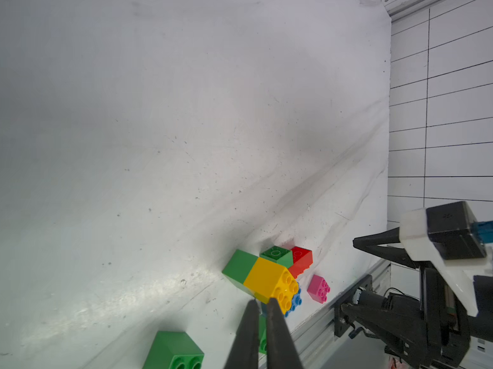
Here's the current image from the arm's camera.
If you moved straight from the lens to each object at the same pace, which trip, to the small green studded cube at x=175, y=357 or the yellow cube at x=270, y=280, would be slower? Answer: the yellow cube
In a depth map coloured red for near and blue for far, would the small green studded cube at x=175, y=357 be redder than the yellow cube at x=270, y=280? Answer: yes
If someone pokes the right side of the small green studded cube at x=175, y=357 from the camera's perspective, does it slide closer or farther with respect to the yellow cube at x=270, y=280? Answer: farther
